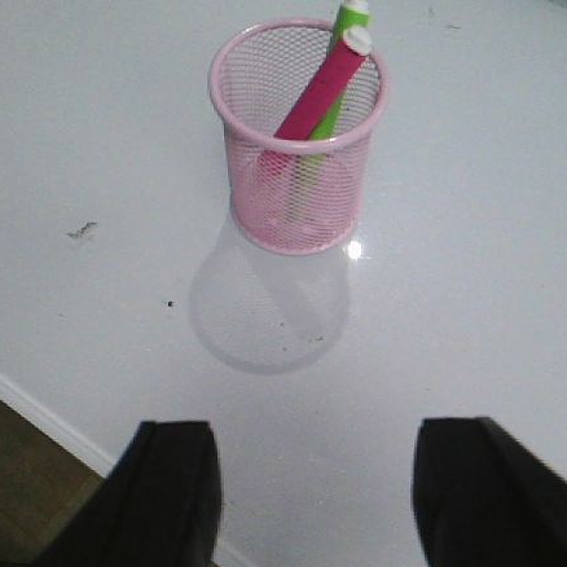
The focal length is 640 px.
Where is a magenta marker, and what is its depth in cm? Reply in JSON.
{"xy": [352, 48], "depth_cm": 28.9}
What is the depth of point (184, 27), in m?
0.472
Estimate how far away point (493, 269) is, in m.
0.382
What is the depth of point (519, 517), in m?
0.086
